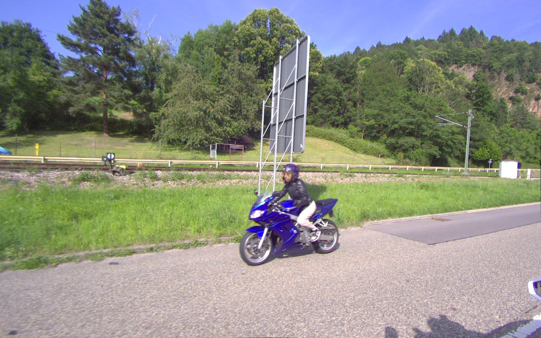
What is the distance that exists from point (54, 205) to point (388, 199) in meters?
10.6

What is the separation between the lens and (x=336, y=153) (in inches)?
1852

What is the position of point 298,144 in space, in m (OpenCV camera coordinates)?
(0.69, -0.70, 7.53)

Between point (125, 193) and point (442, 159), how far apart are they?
211 feet

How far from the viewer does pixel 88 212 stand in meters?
6.13

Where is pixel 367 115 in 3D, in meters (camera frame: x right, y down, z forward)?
(19.45, -10.91, 56.61)

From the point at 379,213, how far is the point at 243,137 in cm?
3580

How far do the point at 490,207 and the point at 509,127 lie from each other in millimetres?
82007

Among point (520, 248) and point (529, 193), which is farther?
point (529, 193)

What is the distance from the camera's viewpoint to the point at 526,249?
548 cm

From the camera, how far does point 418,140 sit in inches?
1910

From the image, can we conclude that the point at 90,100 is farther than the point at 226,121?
Yes

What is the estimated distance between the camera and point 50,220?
5.65 meters

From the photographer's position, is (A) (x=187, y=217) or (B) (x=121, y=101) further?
(B) (x=121, y=101)

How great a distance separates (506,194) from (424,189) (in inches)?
178

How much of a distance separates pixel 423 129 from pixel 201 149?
41814 mm

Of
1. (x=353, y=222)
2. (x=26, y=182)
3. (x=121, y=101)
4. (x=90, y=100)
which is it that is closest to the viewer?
(x=353, y=222)

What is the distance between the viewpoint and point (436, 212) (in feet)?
32.2

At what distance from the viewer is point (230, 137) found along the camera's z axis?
40.1m

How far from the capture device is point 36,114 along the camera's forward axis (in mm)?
37858

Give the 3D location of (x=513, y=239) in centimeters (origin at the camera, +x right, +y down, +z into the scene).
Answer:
(544, 149, 627)

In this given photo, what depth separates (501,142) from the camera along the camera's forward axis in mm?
73720

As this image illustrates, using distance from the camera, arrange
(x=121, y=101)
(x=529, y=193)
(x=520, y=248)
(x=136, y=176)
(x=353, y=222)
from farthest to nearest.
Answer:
(x=121, y=101) > (x=529, y=193) > (x=136, y=176) > (x=520, y=248) > (x=353, y=222)
